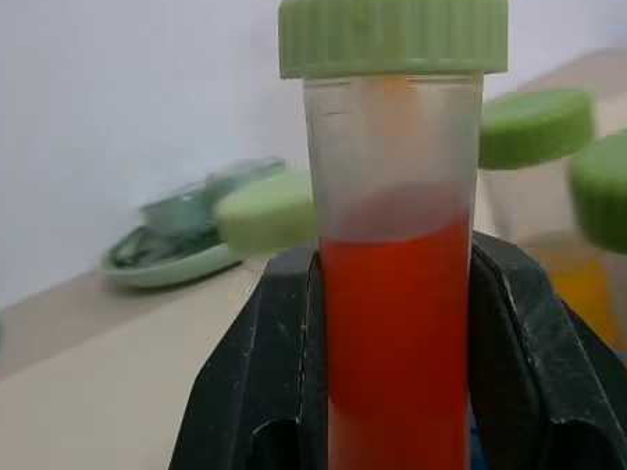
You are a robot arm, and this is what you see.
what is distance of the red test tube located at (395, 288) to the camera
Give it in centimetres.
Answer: 8
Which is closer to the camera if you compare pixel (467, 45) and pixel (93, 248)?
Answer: pixel (467, 45)
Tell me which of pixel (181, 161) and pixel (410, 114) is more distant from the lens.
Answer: pixel (181, 161)
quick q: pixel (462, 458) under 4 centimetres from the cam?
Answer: No.
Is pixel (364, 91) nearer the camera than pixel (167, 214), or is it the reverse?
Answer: pixel (364, 91)
